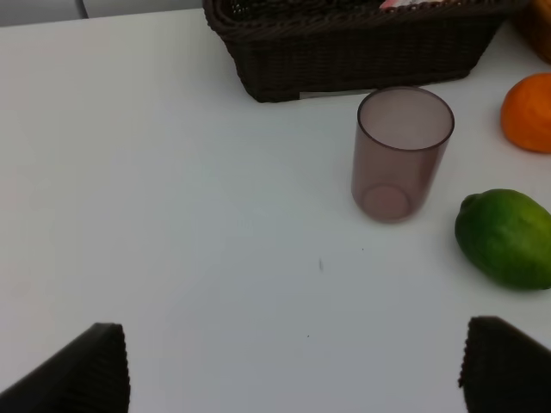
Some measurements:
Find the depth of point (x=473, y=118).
50.0 cm
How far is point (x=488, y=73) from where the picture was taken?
53.5 cm
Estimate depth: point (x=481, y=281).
39.9 cm
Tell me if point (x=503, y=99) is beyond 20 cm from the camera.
Yes
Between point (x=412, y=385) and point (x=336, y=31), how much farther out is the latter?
8.3 cm
